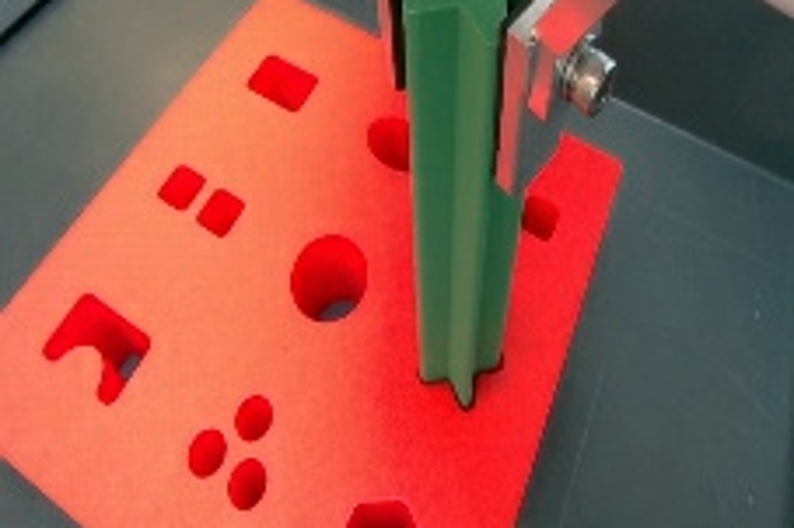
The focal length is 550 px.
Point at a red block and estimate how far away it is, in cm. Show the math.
Location: (211, 372)
Edge pixels: (71, 229), (529, 463)
Size in the image = √((529 - 71)² + (463 - 229)²) = 514 px
Actual size ≈ 22.8 cm
Depth = focal length · actual size / size in the image = 550 · 22.8 / 514 = 24.4 cm
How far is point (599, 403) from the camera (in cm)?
28.5
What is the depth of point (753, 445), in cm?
27.8
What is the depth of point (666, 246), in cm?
32.9
